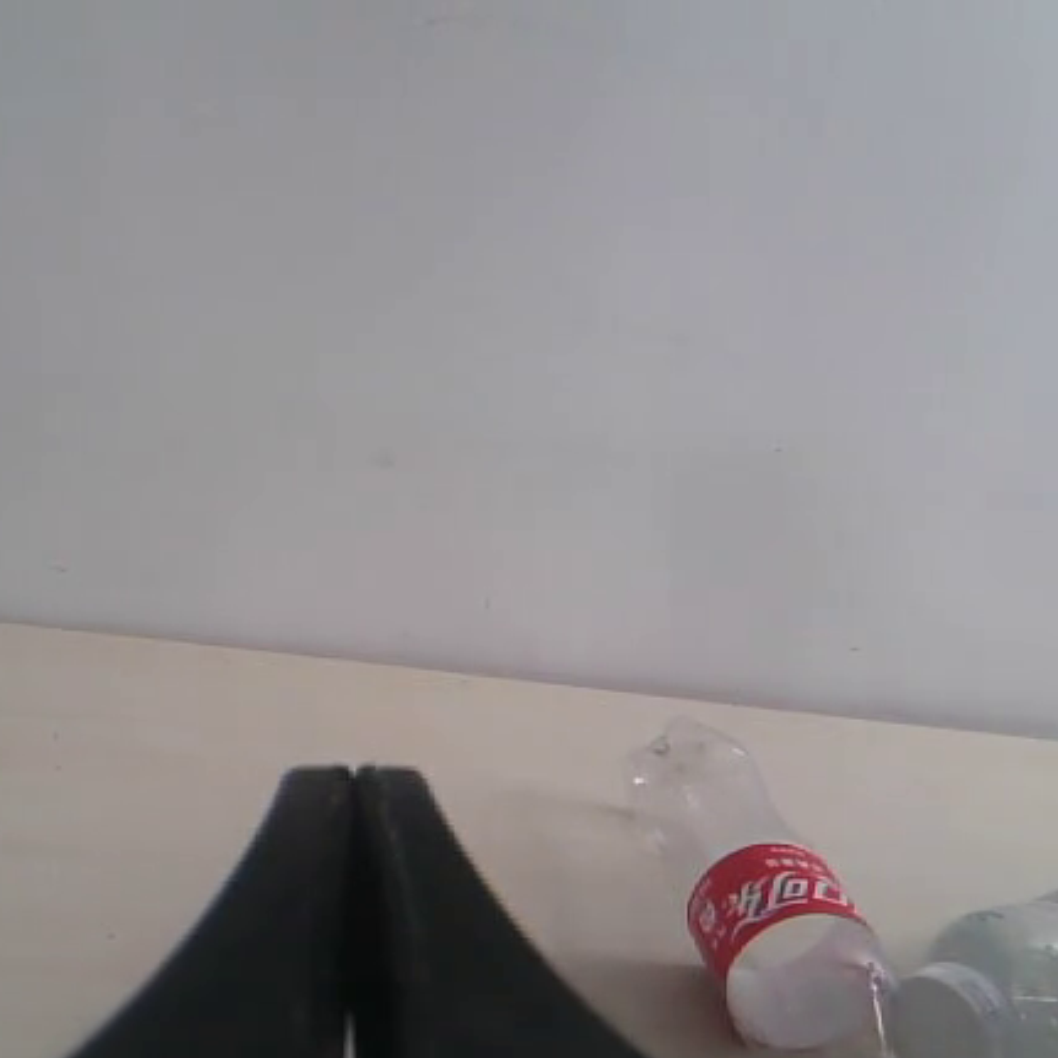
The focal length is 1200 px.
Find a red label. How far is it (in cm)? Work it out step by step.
Pixel: (767, 884)
Edge pixels: (690, 931), (833, 872)
Apparent size = √((833 - 690)² + (931 - 872)²) = 155 px
Actual size ≈ 5.9 cm
Distance = focal length · actual size / apparent size = 1200 · 5.9 / 155 = 45.7 cm
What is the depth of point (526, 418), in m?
0.67
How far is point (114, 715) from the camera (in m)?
0.60
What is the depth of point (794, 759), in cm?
69.2
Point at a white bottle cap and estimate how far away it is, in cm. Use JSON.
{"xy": [948, 1007], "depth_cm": 43.7}
